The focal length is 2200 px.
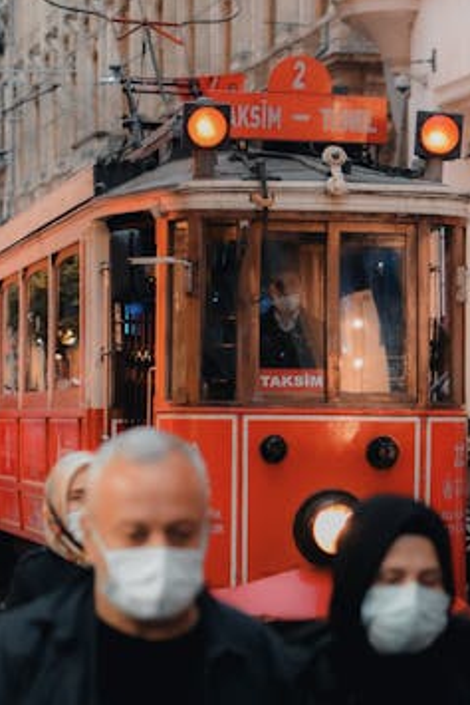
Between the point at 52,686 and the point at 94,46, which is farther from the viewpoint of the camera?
the point at 94,46

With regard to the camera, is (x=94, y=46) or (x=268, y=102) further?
(x=94, y=46)

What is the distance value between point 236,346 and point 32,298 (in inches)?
181

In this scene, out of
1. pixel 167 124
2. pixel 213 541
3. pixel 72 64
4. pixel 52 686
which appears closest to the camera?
pixel 52 686

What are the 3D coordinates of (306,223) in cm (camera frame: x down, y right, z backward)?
(-69, 38, -1176)

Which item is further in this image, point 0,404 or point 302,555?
point 0,404

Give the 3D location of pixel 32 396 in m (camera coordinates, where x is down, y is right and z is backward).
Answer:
(0.31, -1.45, -15.79)

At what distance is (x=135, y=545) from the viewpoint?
3809mm

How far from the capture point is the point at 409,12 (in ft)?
85.9

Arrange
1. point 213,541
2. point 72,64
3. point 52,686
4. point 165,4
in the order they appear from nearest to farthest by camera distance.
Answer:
point 52,686
point 213,541
point 165,4
point 72,64

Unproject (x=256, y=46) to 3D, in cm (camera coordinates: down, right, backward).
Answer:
(-465, 33, -3341)

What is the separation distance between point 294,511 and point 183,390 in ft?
2.86

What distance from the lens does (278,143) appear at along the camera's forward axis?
12.5 metres

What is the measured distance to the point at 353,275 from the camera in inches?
465

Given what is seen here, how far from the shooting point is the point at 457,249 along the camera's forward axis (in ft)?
39.1

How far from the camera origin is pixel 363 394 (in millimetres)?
11684

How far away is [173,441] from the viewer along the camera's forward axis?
3.97 m

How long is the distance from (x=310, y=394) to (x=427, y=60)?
583 inches

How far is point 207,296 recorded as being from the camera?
1177 cm

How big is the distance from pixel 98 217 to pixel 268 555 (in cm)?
260

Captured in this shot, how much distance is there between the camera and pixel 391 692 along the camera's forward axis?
14.2 ft

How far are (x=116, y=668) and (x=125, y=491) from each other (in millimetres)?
313

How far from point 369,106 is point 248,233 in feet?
4.07
